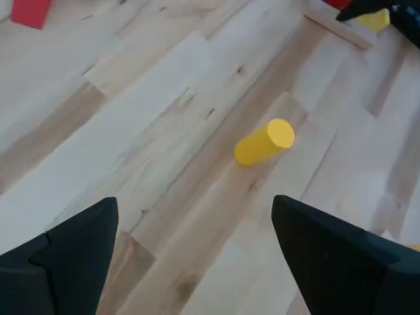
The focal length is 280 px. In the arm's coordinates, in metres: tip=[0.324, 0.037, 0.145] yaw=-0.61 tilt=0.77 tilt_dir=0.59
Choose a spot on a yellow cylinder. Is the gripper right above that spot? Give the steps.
Yellow cylinder: pixel (263, 143)
Going straight down, the gripper lands at: (123, 241)
Gap right in the picture ~ 0.116 m
Gap up in the picture ~ 0.086 m
Picture right, in the arm's axes = (cos(yaw), sin(yaw)) = (cos(-0.61), sin(-0.61)) = (0.820, -0.573)
Picture up, in the arm's axes = (-sin(yaw), cos(yaw)) = (0.573, 0.820)
Move = gap right * picture right + gap up * picture up = 0.116 * (0.820, -0.573) + 0.086 * (0.573, 0.820) = (0.144, 0.004) m
Goal = tip + move = (0.324, 0.037) + (0.144, 0.004) = (0.468, 0.041) m
Distance to move = sqrt(0.144**2 + 0.004**2) = 0.144 m
Lined up (within 0.02 m)? 0.144 >= 0.02, so no
